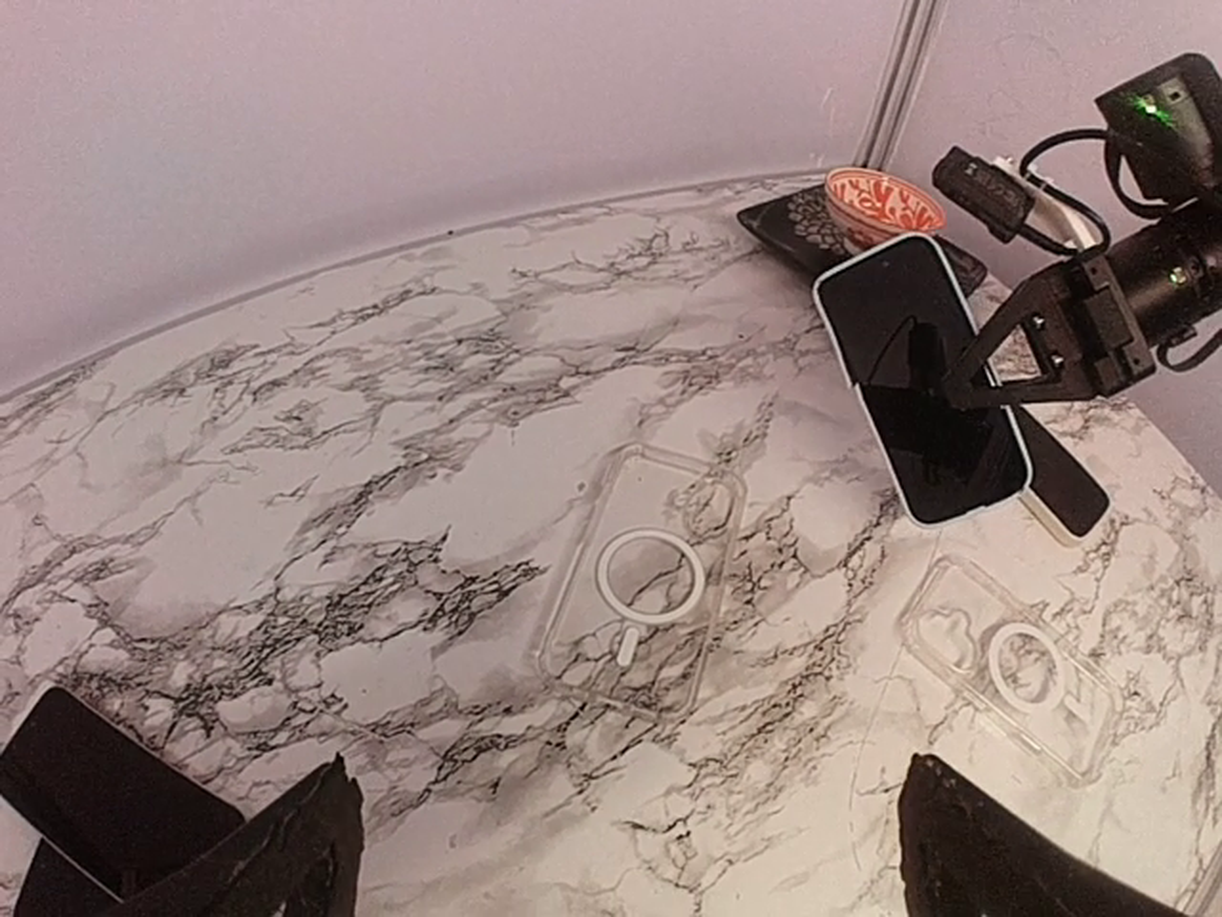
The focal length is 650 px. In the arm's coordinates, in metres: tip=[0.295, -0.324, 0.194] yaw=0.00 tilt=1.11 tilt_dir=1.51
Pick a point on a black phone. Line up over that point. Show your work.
Black phone: pixel (117, 810)
Spot straight below the gripper: (578, 871)
Offset right in the picture ≈ -0.215 m
Offset up in the picture ≈ -0.009 m, ignoring height (the point only appears above the landing spot because of the viewpoint)
Picture right, in the arm's axes = (cos(yaw), sin(yaw)) = (cos(0.00), sin(0.00)) = (1.000, 0.000)
Picture up, in the arm's axes = (-sin(yaw), cos(yaw)) = (0.000, 1.000)
Move = offset right · picture right + offset up · picture up = -0.215 · (1.000, 0.000) + (-0.009) · (0.000, 1.000) = (-0.215, -0.009) m
Target = tip + move = (0.295, -0.324) + (-0.215, -0.009) = (0.080, -0.333) m
Length of the move = √((-0.215)² + (-0.009)²) = 0.215 m
Lined up already (within 0.02 m)? 0.215 ≥ 0.02, so no
